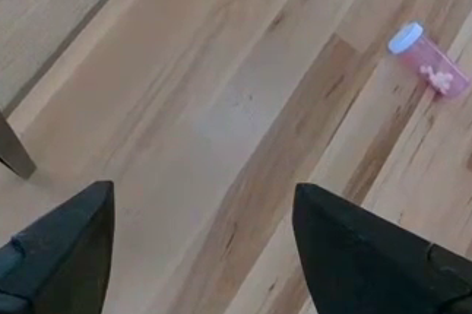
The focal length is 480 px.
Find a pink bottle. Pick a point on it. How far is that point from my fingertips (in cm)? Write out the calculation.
Where the fingertips would meet: at (213, 206), depth: about 11.0 cm
Pink bottle: at (411, 46), depth: about 37.6 cm
Forward = object depth - fingertip depth = 37.6 - 11.0 = 26.6 cm
Right of the fingertips: about 18.3 cm
Down from the fingertips: about -8.1 cm
Straight-line distance = sqrt(forward^2 + right^2 + down^2) = sqrt(26.6^2 + 18.3^2 + (-8.1)^2) = 33.3 cm
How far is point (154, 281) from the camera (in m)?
0.314
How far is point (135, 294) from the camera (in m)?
0.310
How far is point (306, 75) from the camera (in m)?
0.361
